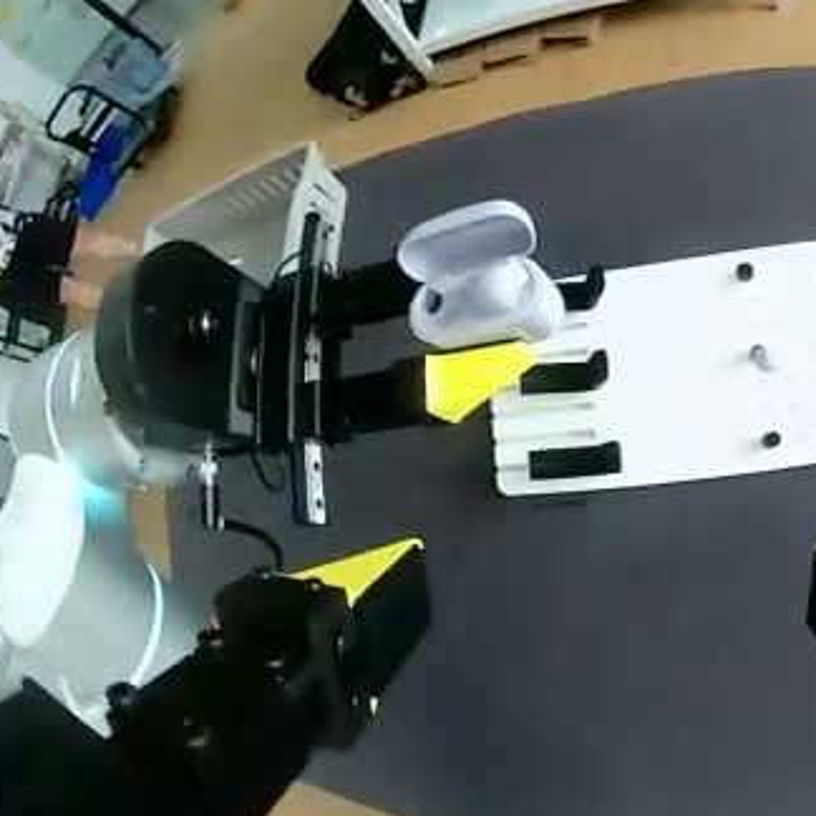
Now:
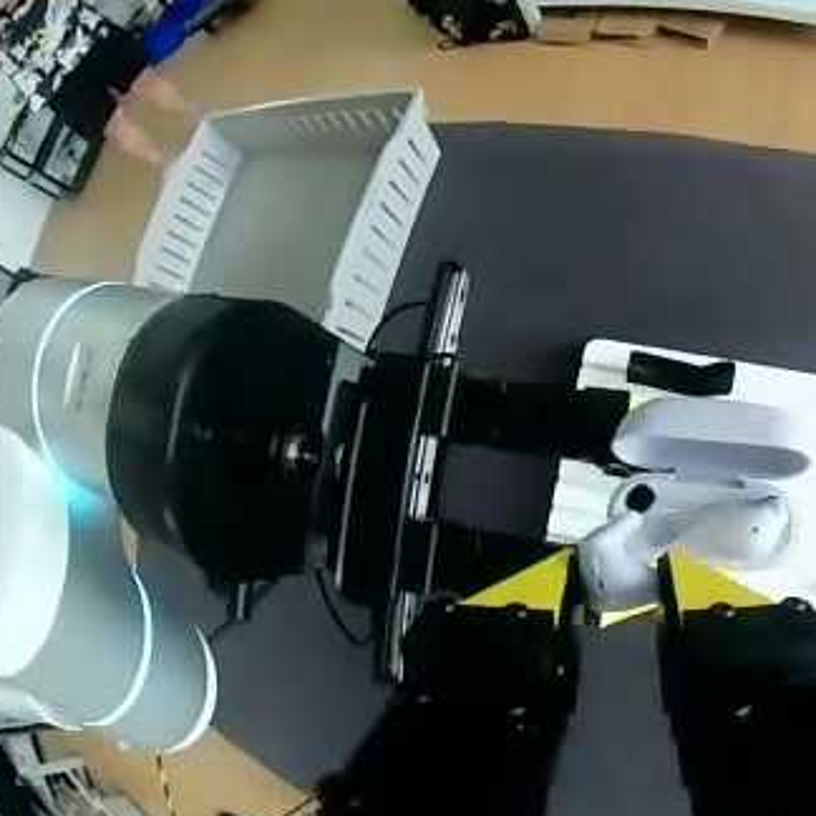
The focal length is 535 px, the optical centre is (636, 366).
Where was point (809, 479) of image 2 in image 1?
[710, 348]
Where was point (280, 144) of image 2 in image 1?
[220, 231]
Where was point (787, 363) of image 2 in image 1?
[659, 258]
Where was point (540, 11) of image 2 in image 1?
[430, 58]
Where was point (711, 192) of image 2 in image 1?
[567, 144]
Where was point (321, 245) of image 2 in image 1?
hidden
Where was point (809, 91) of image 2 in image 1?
[695, 53]
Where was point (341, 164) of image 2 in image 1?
[270, 229]
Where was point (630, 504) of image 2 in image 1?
[425, 310]
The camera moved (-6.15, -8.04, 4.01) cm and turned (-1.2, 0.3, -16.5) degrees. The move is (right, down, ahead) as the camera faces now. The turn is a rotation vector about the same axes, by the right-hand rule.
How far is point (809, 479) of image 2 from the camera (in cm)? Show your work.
Same point in image 1: (710, 348)
Lens distortion: too large to triangulate
Depth ~ 33.4 cm
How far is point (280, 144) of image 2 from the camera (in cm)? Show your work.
Same point in image 1: (220, 231)
Lens distortion: too large to triangulate
Depth ~ 44.6 cm
